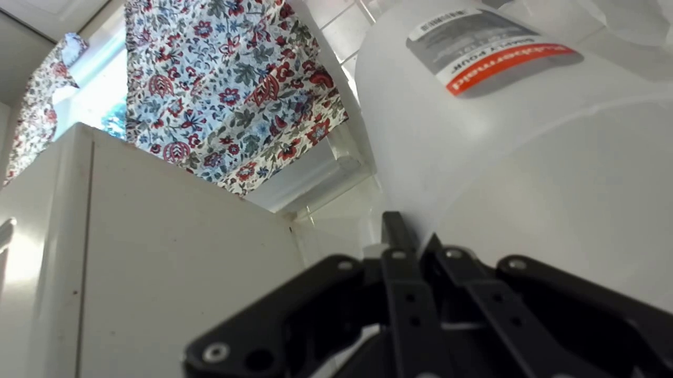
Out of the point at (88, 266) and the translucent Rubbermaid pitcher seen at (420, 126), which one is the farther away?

point at (88, 266)

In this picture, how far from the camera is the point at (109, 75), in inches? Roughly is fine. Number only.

57

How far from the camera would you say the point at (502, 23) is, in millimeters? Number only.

170

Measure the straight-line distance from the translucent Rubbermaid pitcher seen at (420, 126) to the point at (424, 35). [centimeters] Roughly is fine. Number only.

5

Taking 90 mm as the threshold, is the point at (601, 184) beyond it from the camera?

Yes.

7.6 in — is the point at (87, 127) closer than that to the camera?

No.

